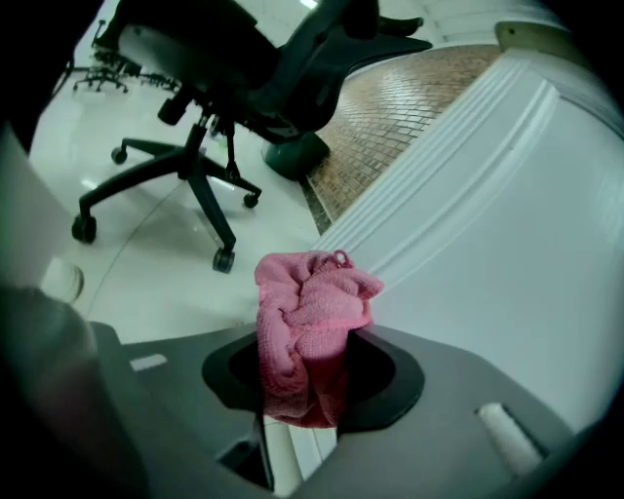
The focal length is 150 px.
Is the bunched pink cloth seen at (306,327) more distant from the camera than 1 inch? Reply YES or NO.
YES

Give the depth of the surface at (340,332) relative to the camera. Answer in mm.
75 millimeters from the camera.

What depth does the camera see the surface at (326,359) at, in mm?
Its depth is about 68 millimeters.

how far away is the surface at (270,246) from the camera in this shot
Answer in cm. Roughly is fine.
About 58 centimeters from the camera.

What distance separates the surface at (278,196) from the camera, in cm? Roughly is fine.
It's about 100 centimeters away.

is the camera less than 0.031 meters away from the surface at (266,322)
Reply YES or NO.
NO

